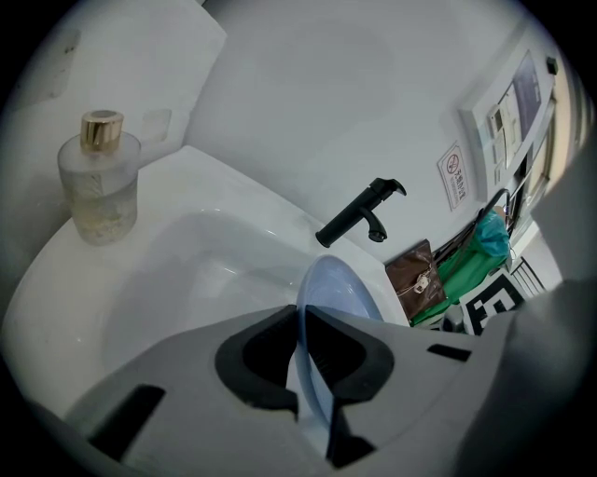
- what is distance of the spot at pixel 402,277 to the camera
I need it in centimetres. Just the number.
= 48.7
- Report the depth value at the spot at pixel 216,124. I need it in centimetres. Just the number.
= 21.5
- How far off is the spot at pixel 176,212 from whoever took this picture? I need it in centimetres. Just the number.
= 14.1
- I want to know how far the spot at pixel 319,240 is from the camera. I need it in centimetres. Just the number.
= 30.9
- Straight-line distance, the spot at pixel 176,212 to the spot at pixel 283,282? I need it in centimetres. Just the number.
= 22.9
- What's the range from the camera to the spot at pixel 319,126? I need it in centimetres. Just the number.
= 24.1
- How far does the camera sit from the spot at pixel 339,128? I need it in centimetres. Just the number.
= 24.4
- I need the actual distance from the spot at pixel 319,126 to the spot at pixel 319,240, not the on-screen one. I need it in centimetres. Just the number.
= 24.5
